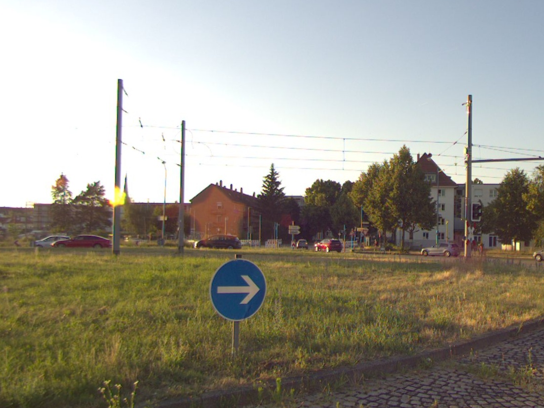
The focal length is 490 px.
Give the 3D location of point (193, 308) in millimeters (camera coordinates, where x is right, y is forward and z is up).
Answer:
(-1064, 7075, -1416)

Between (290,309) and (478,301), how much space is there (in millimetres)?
3737

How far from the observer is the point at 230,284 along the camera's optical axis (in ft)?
16.1

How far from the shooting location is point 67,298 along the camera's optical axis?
27.1 ft

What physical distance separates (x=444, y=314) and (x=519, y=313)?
1.44m

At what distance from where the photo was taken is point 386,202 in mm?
55559

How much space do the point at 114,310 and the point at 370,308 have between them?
3707 millimetres

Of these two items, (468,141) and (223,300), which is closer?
(223,300)

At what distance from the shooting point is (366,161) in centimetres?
6899

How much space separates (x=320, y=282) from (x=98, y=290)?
14.8 ft

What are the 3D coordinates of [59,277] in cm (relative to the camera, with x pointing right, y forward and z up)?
(-450, 1141, -155)

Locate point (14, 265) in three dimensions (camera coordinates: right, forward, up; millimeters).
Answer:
(-6187, 13132, -1461)

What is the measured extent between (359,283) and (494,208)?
1982 inches

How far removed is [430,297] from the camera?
8984 millimetres

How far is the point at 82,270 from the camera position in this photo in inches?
491

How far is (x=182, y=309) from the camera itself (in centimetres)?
726

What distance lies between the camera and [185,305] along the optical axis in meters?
7.64

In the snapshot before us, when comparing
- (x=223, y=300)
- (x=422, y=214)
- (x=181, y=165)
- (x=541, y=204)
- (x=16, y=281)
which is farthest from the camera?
(x=422, y=214)

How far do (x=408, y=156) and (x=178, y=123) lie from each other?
31.3 m

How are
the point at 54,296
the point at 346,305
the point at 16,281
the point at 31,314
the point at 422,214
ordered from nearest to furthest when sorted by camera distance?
the point at 31,314
the point at 346,305
the point at 54,296
the point at 16,281
the point at 422,214

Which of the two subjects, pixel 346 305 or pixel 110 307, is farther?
pixel 346 305

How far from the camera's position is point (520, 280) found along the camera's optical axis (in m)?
12.5

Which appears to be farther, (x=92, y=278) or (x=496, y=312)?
(x=92, y=278)
